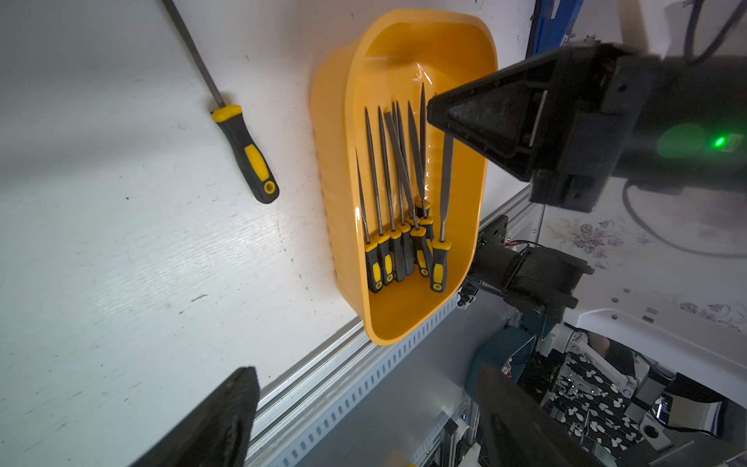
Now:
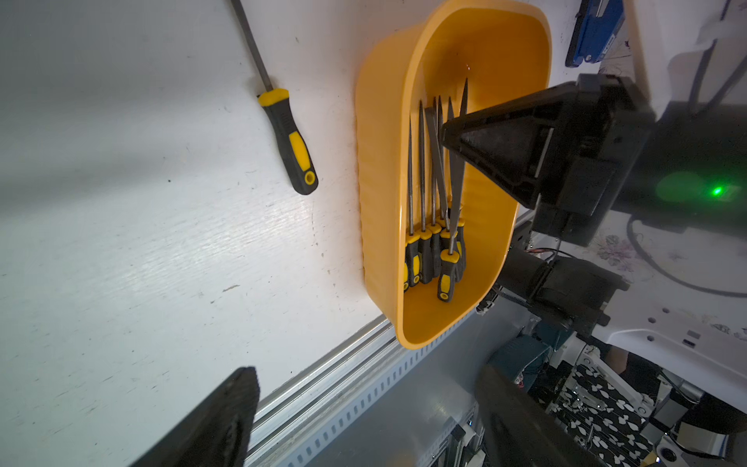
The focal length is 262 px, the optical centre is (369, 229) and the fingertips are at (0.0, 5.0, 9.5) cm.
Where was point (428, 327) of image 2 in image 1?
[400, 323]
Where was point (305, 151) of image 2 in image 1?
[263, 162]
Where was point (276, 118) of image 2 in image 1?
[231, 133]
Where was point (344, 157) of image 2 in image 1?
[306, 165]
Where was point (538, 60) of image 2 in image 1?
[486, 65]
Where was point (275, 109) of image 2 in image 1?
[228, 125]
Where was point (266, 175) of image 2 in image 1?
[226, 187]
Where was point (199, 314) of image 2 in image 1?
[168, 325]
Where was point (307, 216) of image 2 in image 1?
[273, 224]
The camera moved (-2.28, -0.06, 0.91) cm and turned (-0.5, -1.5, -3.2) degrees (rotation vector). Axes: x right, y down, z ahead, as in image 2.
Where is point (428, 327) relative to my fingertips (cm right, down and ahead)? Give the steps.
In image 1: (400, 323)
Lens distortion: small
Corrected for the turn = (400, 323) rotated by (0.5, 1.5, 3.2) degrees = (402, 322)
Disparity in x = 402 - 428 = -26 px
Pixels from centre = 402 - 369 = 33 px
Depth = (focal length × move right - pixels from centre × move ahead) / disparity = (262 × (-2.28) - 33 × 0.91) / (-26) = (-597.36 - 30.03) / (-26) = -627.39 / (-26) = 24.1 cm
Right of the camera ≈ 5.4 cm
Down from the camera ≈ 8.4 cm
From the fingertips = (right, down, depth) - fingertips = (5.4, 8.4, 24.1) - (0.0, 5.0, 9.5) = (5.4, 3.4, 14.6) cm
Between the fingers? no
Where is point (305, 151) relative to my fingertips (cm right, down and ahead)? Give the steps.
In image 1: (263, 162)
Lens distortion: small
Corrected for the turn = (263, 162) rotated by (0.5, 1.5, 3.2) degrees = (275, 155)
Disparity in x = 275 - 305 = -30 px
Pixels from centre = 275 - 369 = -94 px
Depth = (focal length × move right - pixels from centre × move ahead) / disparity = (262 × (-2.28) - (-94) × 0.91) / (-30) = (-597.36 - (-85.54)) / (-30) = -511.82 / (-30) = 17.1 cm
Right of the camera ≈ -4.1 cm
Down from the camera ≈ -4.8 cm
From the fingertips = (right, down, depth) - fingertips = (-4.1, -4.8, 17.1) - (0.0, 5.0, 9.5) = (-4.1, -9.8, 7.6) cm
Between the fingers? no
